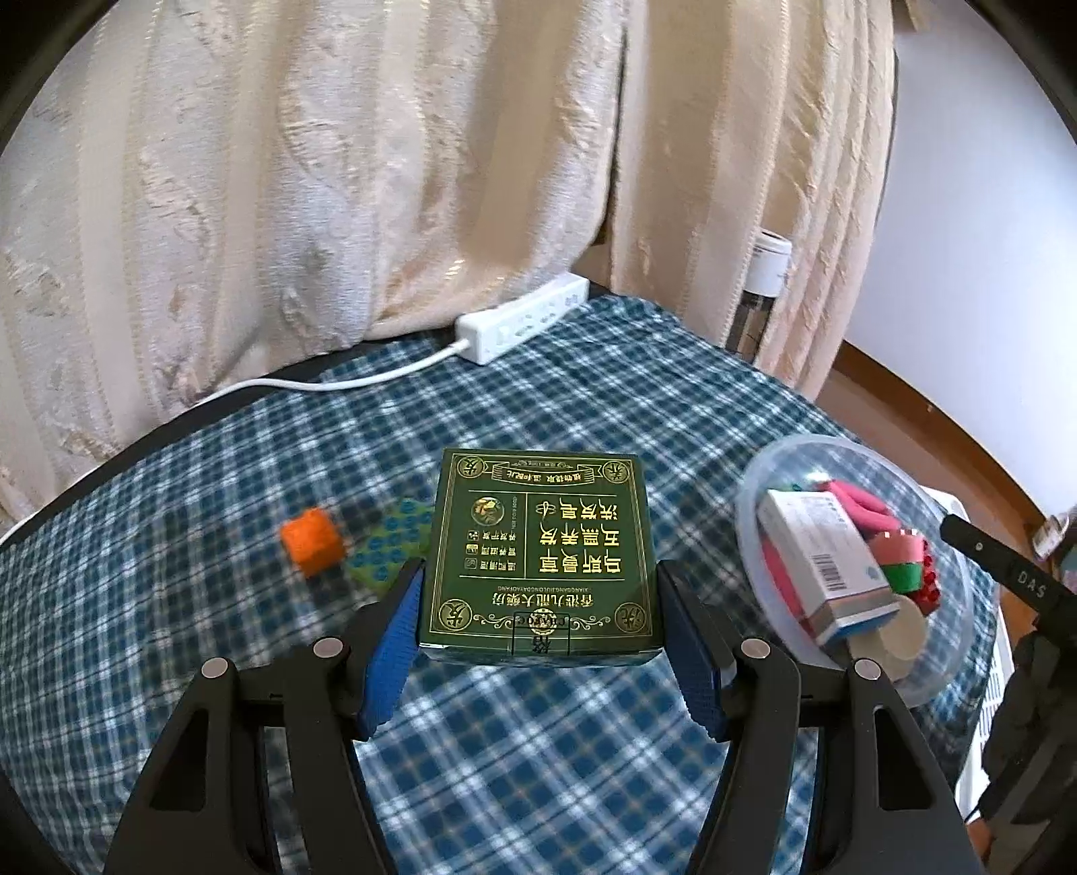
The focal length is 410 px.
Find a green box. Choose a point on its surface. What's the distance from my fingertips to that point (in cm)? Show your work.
Where the fingertips would meet: at (539, 563), depth ≈ 13.1 cm
Green box: at (540, 569), depth ≈ 11.1 cm
Forward = object depth - fingertip depth = 11.1 - 13.1 = -2.0 cm
Right of the fingertips ≈ 0.0 cm
Down from the fingertips ≈ -0.4 cm
Distance = sqrt(forward^2 + right^2 + down^2) = sqrt((-2.0)^2 + 0.0^2 + (-0.4)^2) = 2.0 cm
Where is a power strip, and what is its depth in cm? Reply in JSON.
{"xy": [491, 332], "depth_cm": 37.5}
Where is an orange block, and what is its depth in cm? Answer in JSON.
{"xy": [311, 539], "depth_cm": 21.6}
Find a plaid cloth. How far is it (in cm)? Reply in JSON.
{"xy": [495, 770], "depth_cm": 15.1}
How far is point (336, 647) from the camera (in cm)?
7.4
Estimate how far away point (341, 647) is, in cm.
7.4
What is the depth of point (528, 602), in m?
0.10
